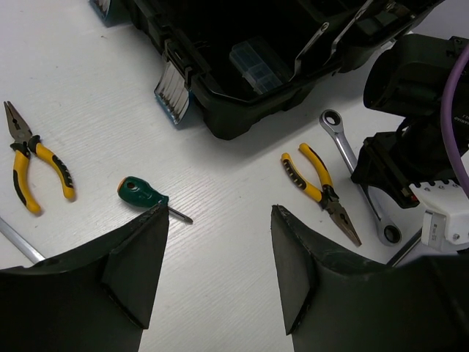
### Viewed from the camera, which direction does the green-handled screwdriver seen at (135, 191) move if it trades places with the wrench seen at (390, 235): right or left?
right

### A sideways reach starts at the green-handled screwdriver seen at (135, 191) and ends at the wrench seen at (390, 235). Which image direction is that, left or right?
right

